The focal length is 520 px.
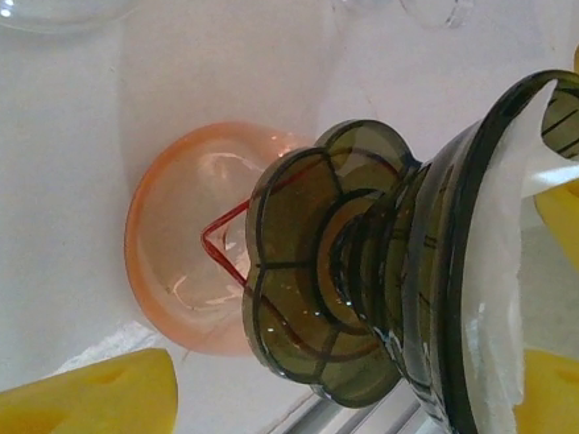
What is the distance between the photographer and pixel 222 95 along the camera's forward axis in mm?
247

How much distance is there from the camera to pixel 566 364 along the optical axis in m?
0.081

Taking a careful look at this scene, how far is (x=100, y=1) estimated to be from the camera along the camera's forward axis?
8.27 inches

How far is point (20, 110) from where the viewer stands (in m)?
0.196

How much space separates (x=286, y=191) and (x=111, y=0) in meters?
0.120

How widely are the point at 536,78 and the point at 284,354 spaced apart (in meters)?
0.106

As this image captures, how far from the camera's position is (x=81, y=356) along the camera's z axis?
21.6cm

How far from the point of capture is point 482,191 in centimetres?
9.5

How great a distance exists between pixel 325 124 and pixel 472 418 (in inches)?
8.34

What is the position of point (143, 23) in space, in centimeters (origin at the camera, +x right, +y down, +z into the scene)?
(-6.2, -8.3, 22.1)

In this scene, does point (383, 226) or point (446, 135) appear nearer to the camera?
point (383, 226)

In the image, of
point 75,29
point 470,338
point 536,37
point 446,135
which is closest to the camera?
point 470,338

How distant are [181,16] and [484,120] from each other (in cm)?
17.1

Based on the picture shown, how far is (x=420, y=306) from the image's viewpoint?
10.4cm

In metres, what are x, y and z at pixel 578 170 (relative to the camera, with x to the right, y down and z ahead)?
(0.068, -0.011, 0.116)

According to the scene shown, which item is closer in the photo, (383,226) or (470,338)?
(470,338)

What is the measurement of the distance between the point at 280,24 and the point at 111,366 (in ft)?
0.713

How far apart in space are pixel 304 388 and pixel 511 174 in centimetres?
22.3

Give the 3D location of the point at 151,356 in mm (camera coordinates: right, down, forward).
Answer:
(-23, 23, 90)

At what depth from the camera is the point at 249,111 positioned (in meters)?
0.257

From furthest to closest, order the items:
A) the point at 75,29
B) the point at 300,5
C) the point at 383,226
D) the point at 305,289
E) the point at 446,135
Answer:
the point at 446,135 → the point at 300,5 → the point at 75,29 → the point at 305,289 → the point at 383,226

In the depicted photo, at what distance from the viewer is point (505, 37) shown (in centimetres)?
39.8

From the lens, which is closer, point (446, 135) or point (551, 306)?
point (551, 306)
